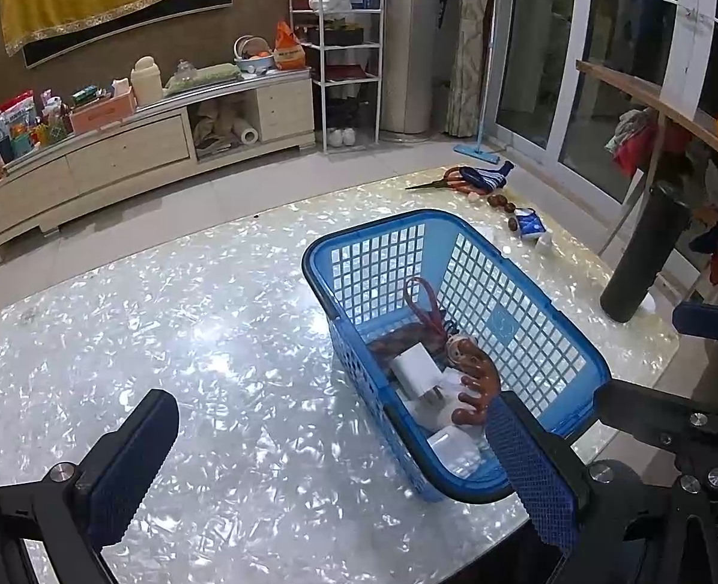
<question>From the camera, how far is the white charger block at pixel (418, 370), in cm? It may not be in the frame, in which case answer N/A.</question>
<answer>The white charger block at pixel (418, 370) sits about 33.5 cm away.</answer>
<question>Find a blue plastic basket. Give the pixel, then the depth in cm. It may not be in the frame, in which case answer N/A.</question>
<answer>(544, 346), 30.8 cm</answer>
<question>Estimate the distance between the camera and the surface at (567, 169). Measure in cm.</question>
<answer>The surface at (567, 169) sits about 164.1 cm away.</answer>
